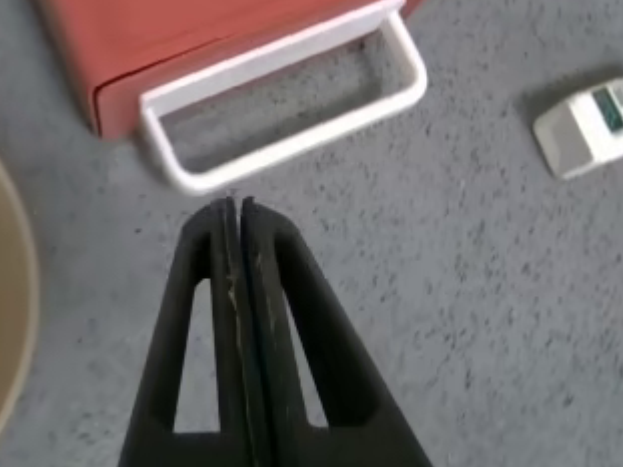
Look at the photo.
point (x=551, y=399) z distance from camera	15.5 inches
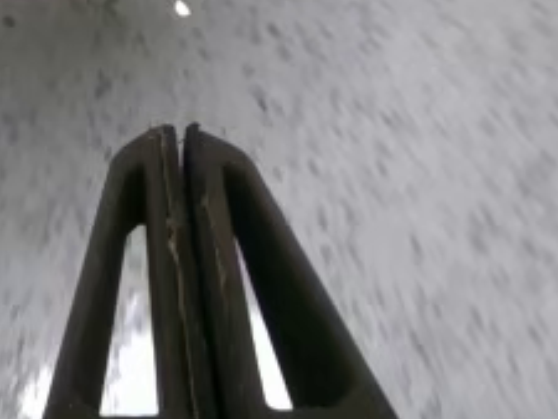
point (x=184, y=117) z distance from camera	9.7 inches
